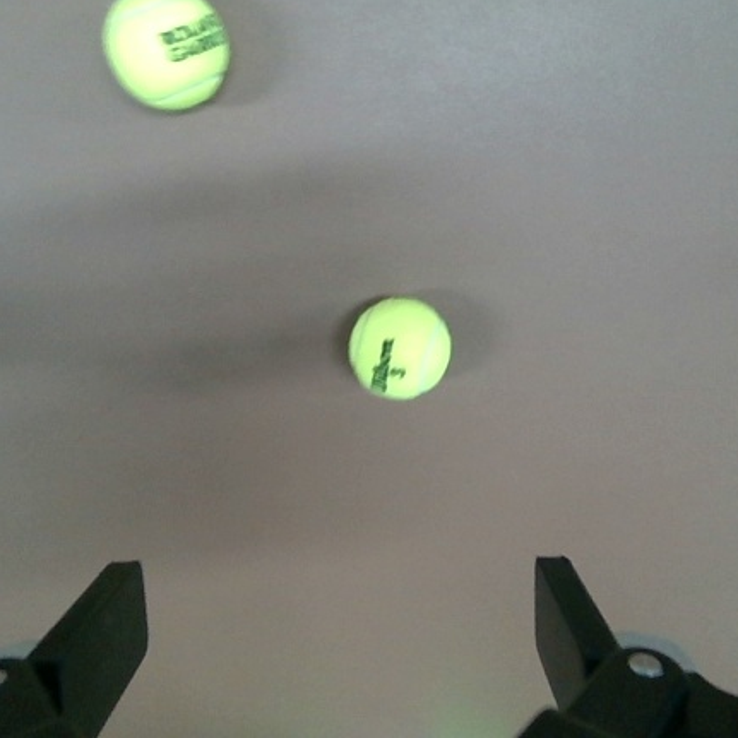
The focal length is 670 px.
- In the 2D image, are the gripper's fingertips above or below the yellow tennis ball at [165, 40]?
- In the 2D image, the gripper's fingertips are below the yellow tennis ball at [165, 40].
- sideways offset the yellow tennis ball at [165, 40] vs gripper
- 109 millimeters to the left, approximately.
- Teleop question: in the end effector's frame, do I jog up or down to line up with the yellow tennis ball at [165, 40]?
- You'd move up.
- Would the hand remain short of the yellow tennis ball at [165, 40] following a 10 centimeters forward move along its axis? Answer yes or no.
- yes
